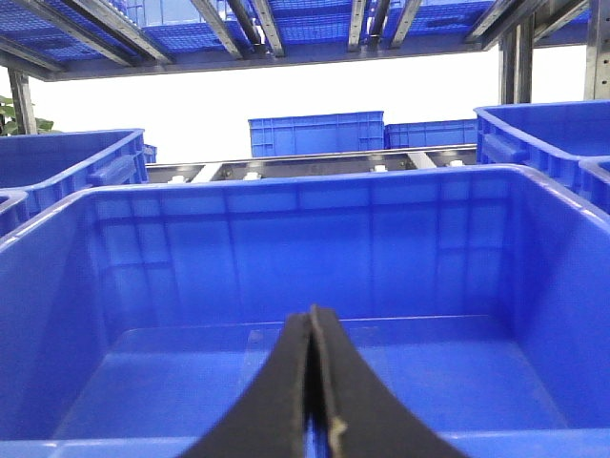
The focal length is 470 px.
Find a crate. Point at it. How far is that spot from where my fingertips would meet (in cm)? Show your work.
Where the fingertips would meet: pixel (314, 346), depth ≈ 11.7 cm
Crate: pixel (341, 133), depth ≈ 150.7 cm
Forward = object depth - fingertip depth = 150.7 - 11.7 = 139.0 cm
Right of the fingertips ≈ 12.4 cm
Down from the fingertips ≈ -30.4 cm
Total distance = √(forward² + right² + down²) = √(139.0² + 12.4² + (-30.4)²) = 142.8 cm
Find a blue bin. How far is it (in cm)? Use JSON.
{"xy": [460, 277], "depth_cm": 47.3}
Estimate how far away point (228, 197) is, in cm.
45.0
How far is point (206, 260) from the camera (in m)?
0.475
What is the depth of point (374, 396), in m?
0.077
